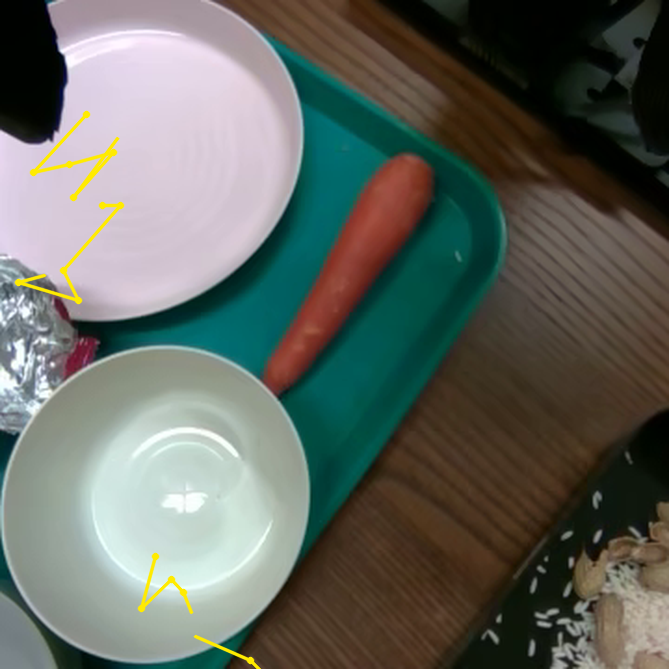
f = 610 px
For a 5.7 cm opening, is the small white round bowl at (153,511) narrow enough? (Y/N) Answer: N.
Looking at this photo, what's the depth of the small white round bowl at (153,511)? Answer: 27.3 cm.
